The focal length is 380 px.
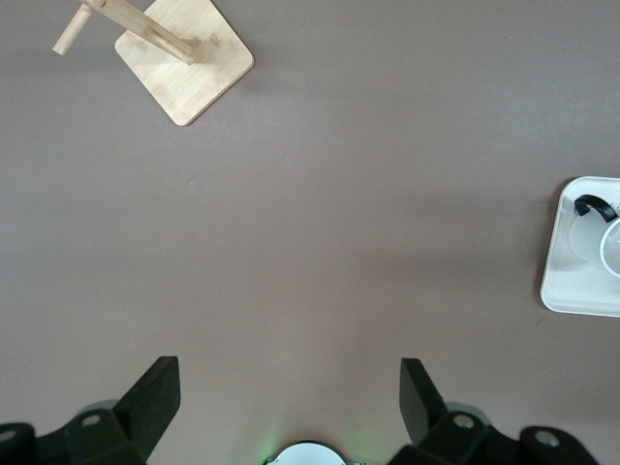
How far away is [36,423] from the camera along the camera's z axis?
2.463 ft

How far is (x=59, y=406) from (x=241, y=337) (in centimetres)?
41.0

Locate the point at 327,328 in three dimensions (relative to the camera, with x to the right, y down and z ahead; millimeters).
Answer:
(26, 161, 658)

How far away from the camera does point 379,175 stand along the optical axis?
0.597m

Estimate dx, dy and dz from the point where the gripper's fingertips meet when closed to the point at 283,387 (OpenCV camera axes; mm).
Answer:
(-44, 214, 524)

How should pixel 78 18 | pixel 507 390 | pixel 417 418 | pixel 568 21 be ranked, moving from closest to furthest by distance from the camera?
pixel 417 418 → pixel 78 18 → pixel 568 21 → pixel 507 390

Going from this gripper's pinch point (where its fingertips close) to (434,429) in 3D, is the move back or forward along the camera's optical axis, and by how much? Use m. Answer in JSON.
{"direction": "back", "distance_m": 0.062}

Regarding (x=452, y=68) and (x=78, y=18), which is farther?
(x=452, y=68)

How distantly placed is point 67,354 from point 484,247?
783mm

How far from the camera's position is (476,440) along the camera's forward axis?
0.318 ft

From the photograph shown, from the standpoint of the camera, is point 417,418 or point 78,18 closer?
point 417,418

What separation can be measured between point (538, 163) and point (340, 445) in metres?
0.601

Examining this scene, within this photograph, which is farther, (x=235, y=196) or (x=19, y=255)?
(x=19, y=255)

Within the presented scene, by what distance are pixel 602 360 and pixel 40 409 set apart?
104.9 centimetres

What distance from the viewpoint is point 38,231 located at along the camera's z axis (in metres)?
0.662

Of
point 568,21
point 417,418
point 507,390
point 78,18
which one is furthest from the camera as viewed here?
point 507,390

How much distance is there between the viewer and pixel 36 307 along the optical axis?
2.280ft

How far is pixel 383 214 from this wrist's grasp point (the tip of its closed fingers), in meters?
0.472

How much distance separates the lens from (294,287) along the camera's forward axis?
0.646 meters

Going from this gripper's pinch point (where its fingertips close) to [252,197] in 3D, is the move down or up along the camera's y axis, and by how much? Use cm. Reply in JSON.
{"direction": "up", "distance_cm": 12.7}

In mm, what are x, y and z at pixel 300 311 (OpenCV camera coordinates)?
(-21, 130, 655)

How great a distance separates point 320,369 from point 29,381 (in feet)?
1.881

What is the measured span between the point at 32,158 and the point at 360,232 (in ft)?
1.877

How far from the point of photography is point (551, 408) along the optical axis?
65.6 centimetres

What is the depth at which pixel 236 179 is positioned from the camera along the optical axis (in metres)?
0.616

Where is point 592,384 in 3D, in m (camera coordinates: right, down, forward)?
(0.481, 0.254, 0.641)

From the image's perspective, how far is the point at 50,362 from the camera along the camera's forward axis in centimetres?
71.8
